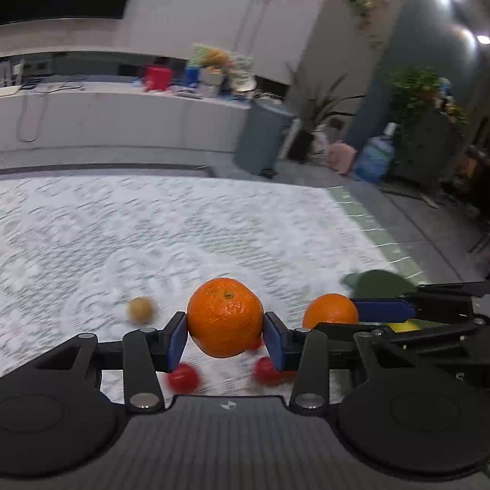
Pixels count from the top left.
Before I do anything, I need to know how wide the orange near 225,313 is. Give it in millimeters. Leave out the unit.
40

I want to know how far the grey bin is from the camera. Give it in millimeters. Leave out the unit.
1437

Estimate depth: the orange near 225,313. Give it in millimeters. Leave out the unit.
136

